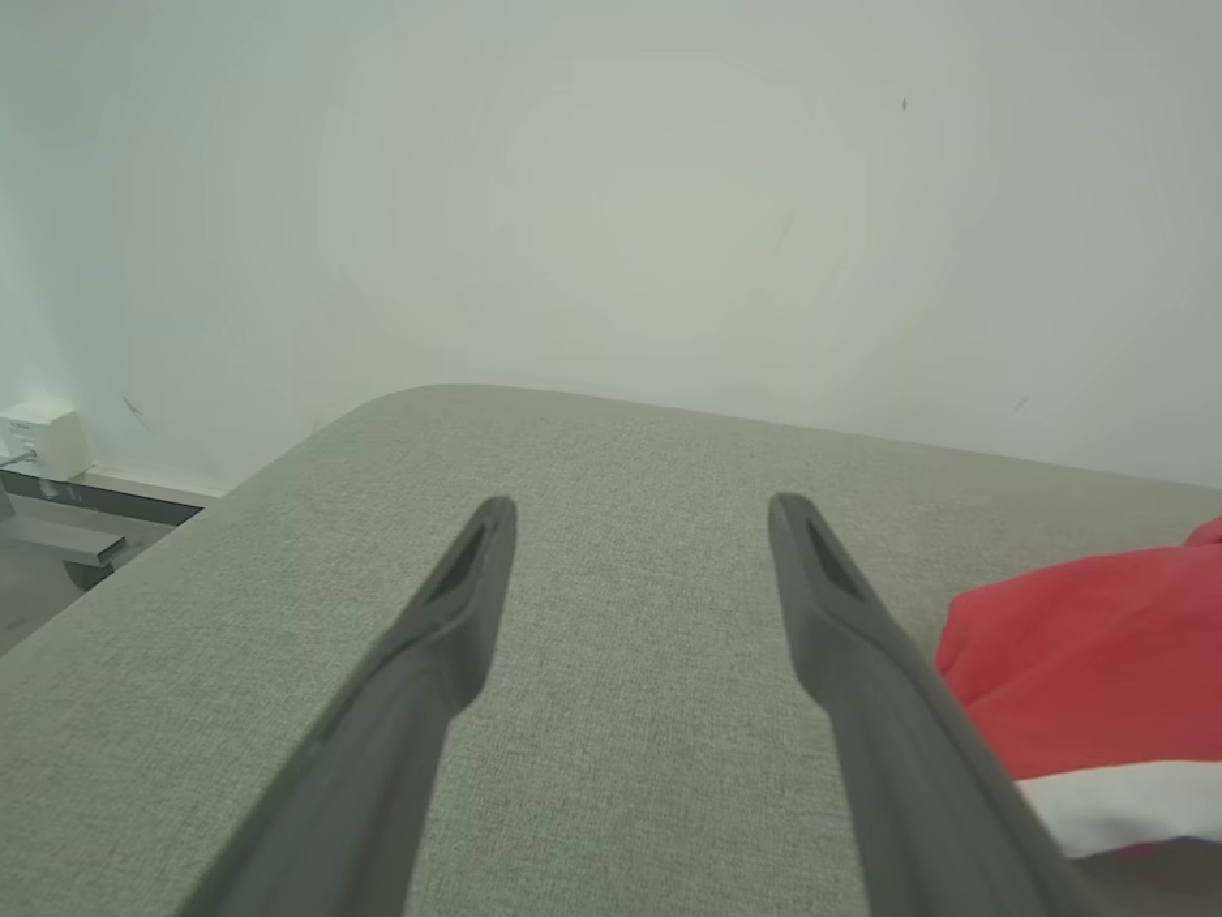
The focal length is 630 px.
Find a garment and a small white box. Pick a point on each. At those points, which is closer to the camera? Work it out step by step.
Garment: pixel (1210, 686), depth ≈ 19.7 cm
Small white box: pixel (39, 425), depth ≈ 76.6 cm
Compare the depths: 19.7 < 76.6
Answer: garment
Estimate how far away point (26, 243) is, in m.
0.71
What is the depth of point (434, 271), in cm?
65.8
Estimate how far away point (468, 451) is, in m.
0.41
